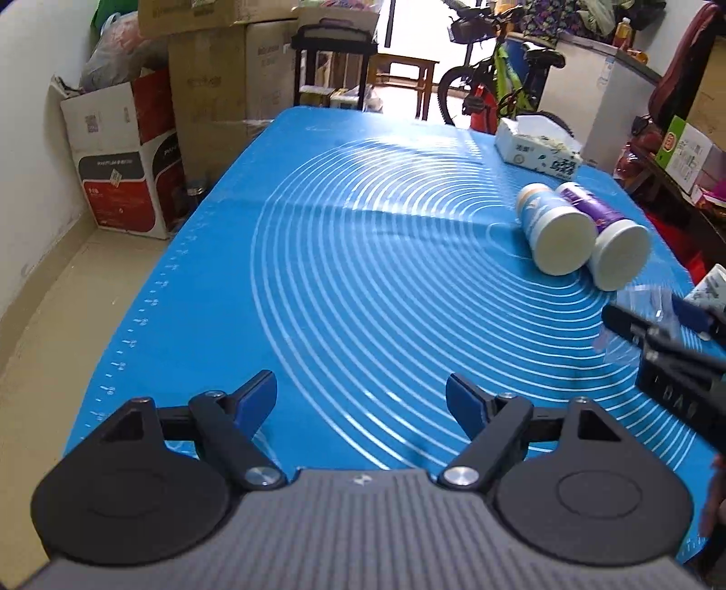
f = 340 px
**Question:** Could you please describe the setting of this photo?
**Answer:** It is a cluttered indoor room with a long table in the middle and cardboard boxes stacked along one side.

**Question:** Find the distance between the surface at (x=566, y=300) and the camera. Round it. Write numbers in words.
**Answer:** Twenty-seven centimetres

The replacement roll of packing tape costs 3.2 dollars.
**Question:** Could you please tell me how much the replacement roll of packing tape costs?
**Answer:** The replacement roll of packing tape costs 3.2 dollars.

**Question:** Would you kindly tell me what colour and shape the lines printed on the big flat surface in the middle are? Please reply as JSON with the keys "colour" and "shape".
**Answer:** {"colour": "white", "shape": "curved"}

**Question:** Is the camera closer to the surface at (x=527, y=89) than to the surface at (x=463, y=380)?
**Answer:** No

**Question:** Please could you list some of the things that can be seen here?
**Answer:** In view are cardboard boxes, a bicycle, a tissue box, two white-ended cylindrical containers, a stool and black gripper parts.

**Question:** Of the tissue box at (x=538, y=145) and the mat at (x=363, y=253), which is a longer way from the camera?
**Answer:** The tissue box

